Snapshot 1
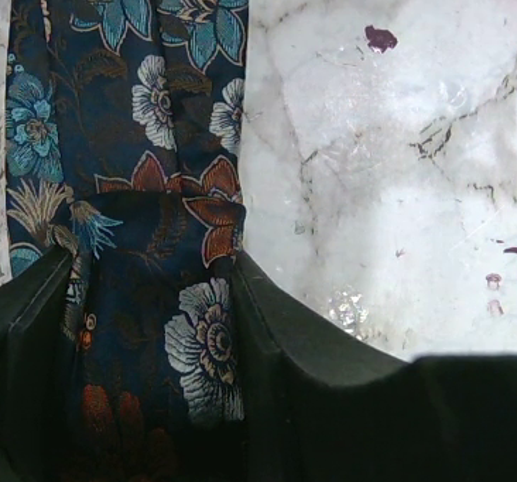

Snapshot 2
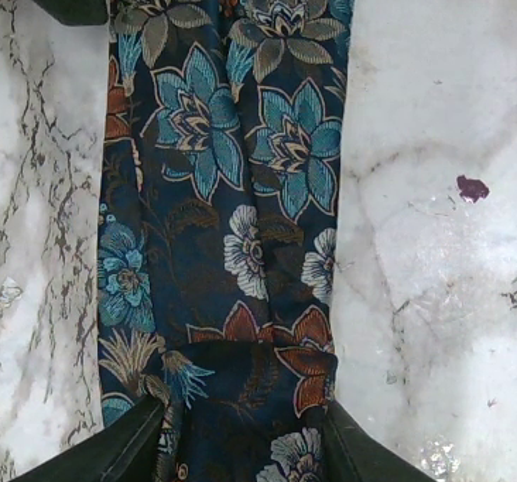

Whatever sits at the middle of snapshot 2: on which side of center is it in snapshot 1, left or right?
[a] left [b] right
[a]
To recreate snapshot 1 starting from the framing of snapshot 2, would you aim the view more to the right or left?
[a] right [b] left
[a]
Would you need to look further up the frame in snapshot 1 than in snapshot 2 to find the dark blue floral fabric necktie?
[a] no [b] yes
[b]
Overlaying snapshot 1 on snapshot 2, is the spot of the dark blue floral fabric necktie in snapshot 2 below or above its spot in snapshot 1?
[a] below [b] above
[a]
